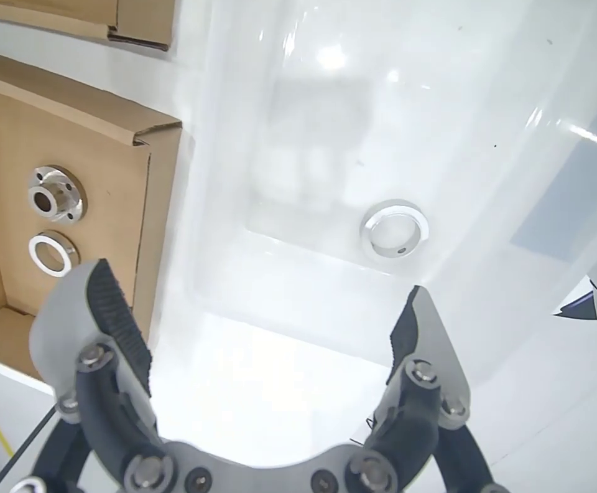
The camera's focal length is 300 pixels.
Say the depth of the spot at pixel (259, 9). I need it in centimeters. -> 19.3 cm.
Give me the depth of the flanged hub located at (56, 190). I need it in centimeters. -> The flanged hub located at (56, 190) sits about 24.0 cm away.
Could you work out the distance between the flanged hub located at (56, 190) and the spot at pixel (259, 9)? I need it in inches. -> About 8.6 in apart.
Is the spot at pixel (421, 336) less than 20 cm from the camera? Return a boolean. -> true
